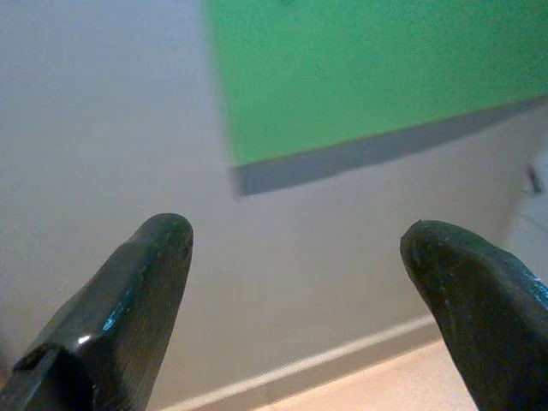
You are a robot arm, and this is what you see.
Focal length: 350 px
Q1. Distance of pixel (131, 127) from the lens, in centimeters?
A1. 41.6 cm

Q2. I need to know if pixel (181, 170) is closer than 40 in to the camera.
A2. yes

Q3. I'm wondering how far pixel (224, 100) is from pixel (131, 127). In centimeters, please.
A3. 11.6 cm

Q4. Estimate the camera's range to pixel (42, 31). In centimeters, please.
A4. 34.3 cm

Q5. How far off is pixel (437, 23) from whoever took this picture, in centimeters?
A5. 44.0 cm

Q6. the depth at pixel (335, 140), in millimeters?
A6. 492 mm

